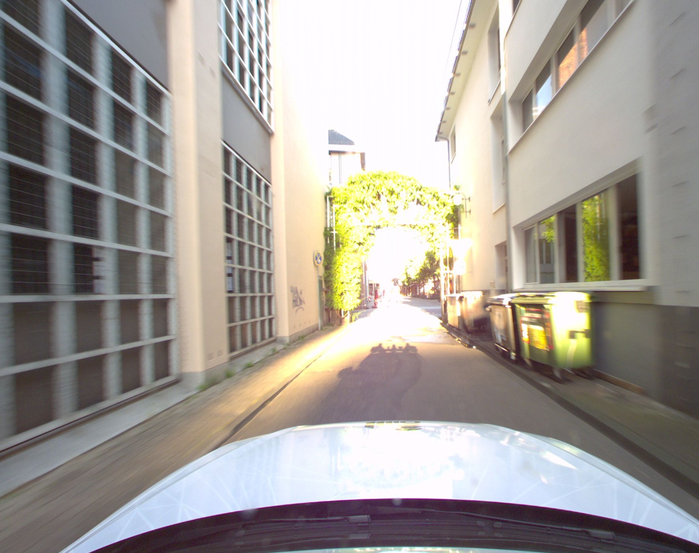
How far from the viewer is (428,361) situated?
7230 millimetres

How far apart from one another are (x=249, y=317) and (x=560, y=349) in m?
6.38

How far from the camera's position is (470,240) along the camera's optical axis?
510 inches

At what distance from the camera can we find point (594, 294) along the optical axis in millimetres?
4649

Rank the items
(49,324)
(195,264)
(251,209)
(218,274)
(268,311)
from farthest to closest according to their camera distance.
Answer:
(251,209)
(268,311)
(218,274)
(195,264)
(49,324)

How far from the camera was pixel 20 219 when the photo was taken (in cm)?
343

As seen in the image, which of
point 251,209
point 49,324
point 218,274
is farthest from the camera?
point 251,209

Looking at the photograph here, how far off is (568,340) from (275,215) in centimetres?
804

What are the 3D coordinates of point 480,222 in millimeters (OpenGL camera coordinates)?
(4642, 1855, -11561)

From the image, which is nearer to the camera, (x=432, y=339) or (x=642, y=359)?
(x=642, y=359)

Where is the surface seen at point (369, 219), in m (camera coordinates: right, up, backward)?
(1.04, 2.64, -16.19)

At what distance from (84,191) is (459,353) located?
24.0 feet

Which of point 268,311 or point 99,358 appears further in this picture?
point 268,311

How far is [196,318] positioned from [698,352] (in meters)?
6.33

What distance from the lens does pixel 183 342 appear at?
5519 millimetres

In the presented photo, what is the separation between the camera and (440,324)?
14588 millimetres

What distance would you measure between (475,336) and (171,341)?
8.03 meters

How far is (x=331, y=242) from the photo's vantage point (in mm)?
16143

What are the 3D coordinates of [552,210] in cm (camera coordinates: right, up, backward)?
(419, 136, -661)

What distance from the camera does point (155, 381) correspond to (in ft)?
16.6

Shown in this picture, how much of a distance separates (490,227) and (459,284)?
5625mm

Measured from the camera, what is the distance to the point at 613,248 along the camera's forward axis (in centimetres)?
473
